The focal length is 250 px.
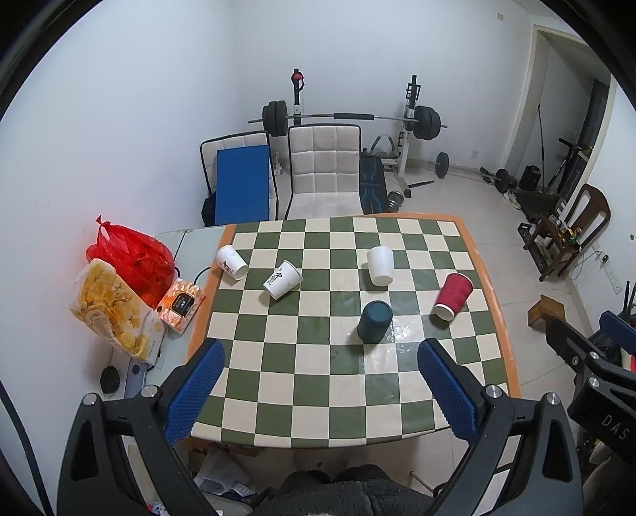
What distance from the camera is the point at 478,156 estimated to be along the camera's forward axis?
2.231 meters

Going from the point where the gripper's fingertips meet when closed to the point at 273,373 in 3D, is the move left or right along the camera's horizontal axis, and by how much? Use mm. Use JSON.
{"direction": "left", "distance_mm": 105}

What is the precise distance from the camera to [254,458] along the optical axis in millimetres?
883

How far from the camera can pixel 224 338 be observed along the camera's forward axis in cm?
56.5

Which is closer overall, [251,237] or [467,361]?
[467,361]

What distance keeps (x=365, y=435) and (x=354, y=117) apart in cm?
204.3

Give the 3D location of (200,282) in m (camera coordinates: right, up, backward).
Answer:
(-0.359, -0.037, -0.674)

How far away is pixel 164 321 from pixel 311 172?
109.3 cm

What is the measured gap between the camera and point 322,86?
1706 millimetres

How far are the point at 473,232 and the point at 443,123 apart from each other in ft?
3.950

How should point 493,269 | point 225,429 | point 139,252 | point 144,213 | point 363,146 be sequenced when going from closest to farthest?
point 225,429 < point 139,252 < point 144,213 < point 493,269 < point 363,146

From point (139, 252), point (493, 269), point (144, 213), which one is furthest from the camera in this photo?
point (493, 269)

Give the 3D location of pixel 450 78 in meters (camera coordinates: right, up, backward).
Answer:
(1.240, 1.815, -1.530)

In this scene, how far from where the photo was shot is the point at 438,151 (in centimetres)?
223.7

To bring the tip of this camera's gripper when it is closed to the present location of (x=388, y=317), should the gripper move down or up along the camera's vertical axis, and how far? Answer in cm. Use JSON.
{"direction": "down", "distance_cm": 6.4}

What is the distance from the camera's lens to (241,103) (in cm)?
167.7

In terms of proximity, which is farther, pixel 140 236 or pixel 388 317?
pixel 140 236

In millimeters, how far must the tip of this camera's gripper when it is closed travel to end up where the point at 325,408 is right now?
425

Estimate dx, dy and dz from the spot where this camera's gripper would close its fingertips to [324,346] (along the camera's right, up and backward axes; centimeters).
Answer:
(1.2, -14.5, -42.3)

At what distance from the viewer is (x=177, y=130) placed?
86.3cm

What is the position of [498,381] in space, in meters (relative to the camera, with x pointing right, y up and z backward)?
(0.462, -0.289, -0.457)

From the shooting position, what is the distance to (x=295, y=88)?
61.06 inches

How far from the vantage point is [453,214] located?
1942mm

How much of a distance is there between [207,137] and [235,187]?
1.412ft

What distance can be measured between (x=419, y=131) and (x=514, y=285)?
149.5 centimetres

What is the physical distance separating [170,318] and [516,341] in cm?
185.8

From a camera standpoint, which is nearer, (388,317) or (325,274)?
(388,317)
